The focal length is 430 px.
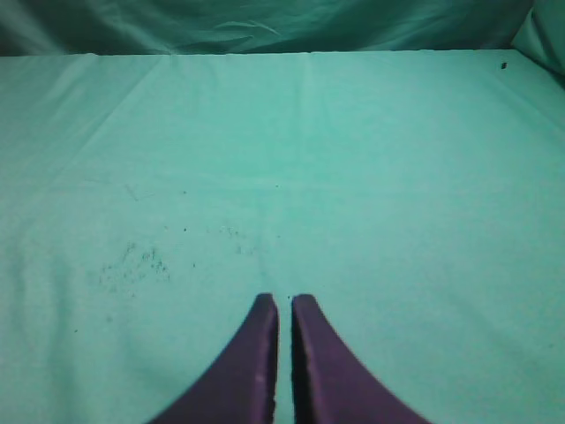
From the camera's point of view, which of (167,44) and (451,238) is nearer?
(451,238)

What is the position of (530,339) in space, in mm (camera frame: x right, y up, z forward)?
(146, -85, 260)

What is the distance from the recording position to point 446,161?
41.3cm

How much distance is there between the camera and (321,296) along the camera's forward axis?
0.961ft

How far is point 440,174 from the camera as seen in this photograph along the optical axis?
0.397m

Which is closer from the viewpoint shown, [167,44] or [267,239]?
[267,239]

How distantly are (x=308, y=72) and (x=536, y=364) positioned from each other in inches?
17.85

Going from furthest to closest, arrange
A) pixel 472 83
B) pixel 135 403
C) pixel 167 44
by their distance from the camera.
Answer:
pixel 167 44
pixel 472 83
pixel 135 403

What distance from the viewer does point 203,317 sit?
28.5 centimetres

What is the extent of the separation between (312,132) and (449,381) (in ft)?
0.954

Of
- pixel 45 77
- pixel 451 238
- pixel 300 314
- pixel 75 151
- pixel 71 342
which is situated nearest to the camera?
pixel 300 314

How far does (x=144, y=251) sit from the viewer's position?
0.338 meters

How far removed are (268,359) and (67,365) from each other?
0.231 metres

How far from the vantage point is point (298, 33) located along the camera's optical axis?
0.676 metres

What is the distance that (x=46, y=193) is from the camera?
407 millimetres

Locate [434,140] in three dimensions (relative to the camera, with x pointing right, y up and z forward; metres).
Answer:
(0.154, 0.058, 0.445)

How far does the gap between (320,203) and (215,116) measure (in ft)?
0.675

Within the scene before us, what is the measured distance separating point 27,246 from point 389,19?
0.552 m

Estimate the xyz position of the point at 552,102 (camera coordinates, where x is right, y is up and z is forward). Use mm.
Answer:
(303, 107, 495)

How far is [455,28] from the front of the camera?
0.635 m

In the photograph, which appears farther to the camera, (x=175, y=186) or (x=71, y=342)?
(x=175, y=186)

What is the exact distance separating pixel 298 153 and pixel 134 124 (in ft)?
0.672

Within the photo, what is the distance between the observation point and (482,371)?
9.69 inches
